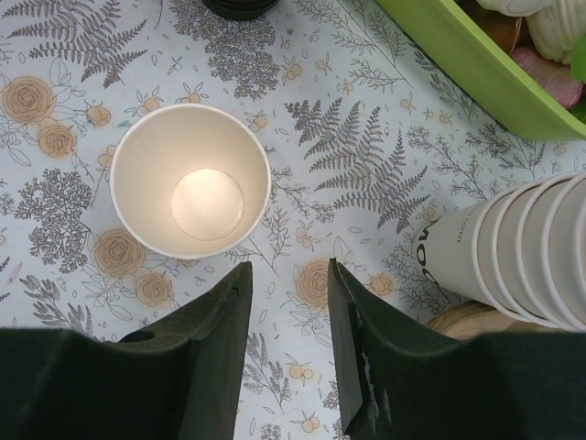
Turned upside down by a half turn, would the image show the paper cup at pixel (564, 261) in its left half?
yes

If you swept your gaze across the photo from one side edge to the other, which edge, right or left, should you start from to reach the green tray at pixel (436, 23) as early as possible?
right

